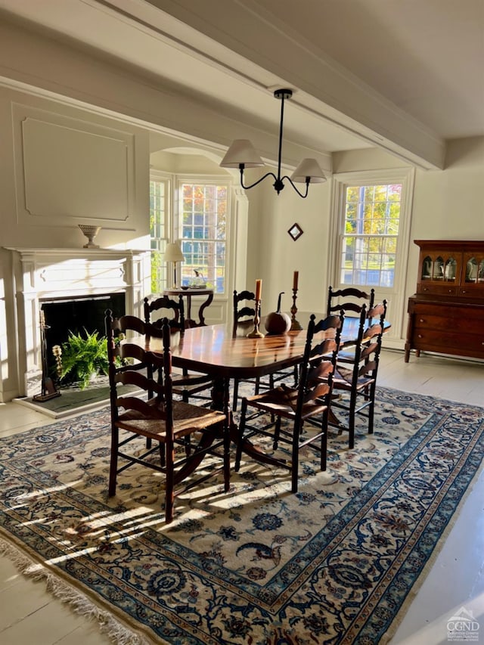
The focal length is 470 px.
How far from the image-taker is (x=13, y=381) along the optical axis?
165 inches

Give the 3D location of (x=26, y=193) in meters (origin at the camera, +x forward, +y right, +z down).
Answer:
(4.08, -1.88, -1.12)

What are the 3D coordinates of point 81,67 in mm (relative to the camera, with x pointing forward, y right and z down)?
(3449, -1183, -1875)

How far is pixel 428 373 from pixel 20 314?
4.40 metres

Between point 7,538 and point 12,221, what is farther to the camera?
point 12,221

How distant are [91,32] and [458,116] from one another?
3.74 metres

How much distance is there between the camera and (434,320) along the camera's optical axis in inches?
228

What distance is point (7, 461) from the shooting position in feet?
9.80

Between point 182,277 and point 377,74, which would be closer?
point 377,74

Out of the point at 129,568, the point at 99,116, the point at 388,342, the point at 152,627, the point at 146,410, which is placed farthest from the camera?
the point at 388,342

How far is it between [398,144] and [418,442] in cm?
303

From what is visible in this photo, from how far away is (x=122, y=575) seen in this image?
200 centimetres

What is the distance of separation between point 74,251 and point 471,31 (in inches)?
139

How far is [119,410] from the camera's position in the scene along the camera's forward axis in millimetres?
4355

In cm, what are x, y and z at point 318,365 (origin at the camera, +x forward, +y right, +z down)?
(290, 47, 27)

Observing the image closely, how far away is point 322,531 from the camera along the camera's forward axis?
2.36 meters

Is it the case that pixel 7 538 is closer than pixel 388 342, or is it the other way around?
pixel 7 538

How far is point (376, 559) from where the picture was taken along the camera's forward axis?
2.17m

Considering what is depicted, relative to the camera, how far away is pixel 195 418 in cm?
258

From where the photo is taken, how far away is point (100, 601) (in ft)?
6.08

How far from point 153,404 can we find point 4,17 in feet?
8.50

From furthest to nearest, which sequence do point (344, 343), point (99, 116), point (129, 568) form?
point (99, 116) > point (344, 343) > point (129, 568)

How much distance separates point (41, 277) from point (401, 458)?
336 cm
